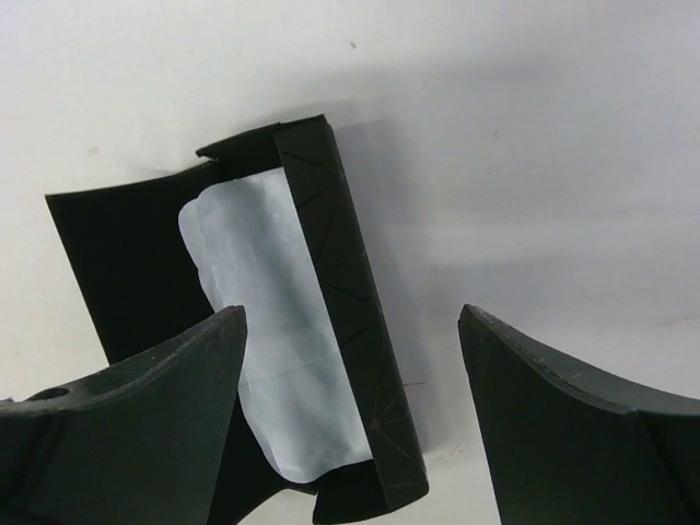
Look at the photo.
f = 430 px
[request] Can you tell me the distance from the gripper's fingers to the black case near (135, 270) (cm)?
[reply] 9.0 centimetres
